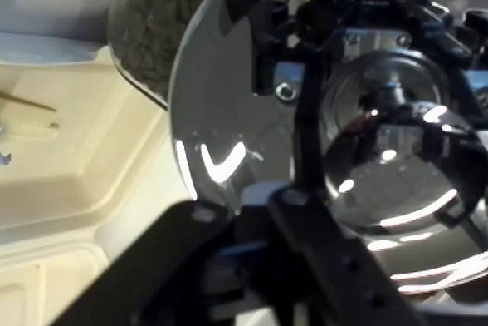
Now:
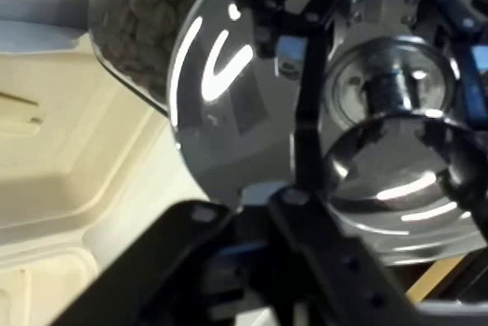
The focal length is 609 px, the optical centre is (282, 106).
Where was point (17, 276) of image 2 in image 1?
[32, 271]
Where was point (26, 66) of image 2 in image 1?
[48, 75]
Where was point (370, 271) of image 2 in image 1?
on the gripper
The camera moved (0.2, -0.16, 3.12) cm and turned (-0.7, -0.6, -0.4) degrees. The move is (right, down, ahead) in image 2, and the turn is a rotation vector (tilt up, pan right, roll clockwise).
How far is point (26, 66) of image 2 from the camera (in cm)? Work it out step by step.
In image 1: (48, 75)
Lens distortion: small
Without the rotation = (48, 75) rotated by (0.7, 0.6, 0.4) degrees = (55, 66)
Parallax in x = 55 - 26 = 29 px
Pixels from centre = 55 - 282 = -227 px
Depth = (focal length × move right - pixels from centre × move ahead) / parallax = (609 × 0.2 - (-227) × 3.12) / 29 = (121.8 - (-708.24)) / 29 = 830.04 / 29 = 28.6 cm
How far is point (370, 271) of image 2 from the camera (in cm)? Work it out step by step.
In image 1: it moves with the camera, so can't triangulate
Depth by eye ≈ 9.5 cm
